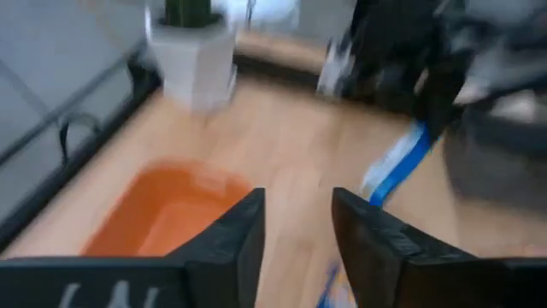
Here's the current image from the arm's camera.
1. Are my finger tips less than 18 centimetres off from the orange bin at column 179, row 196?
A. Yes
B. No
B. No
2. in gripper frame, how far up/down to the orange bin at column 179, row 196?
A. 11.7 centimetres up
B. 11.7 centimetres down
B. 11.7 centimetres down
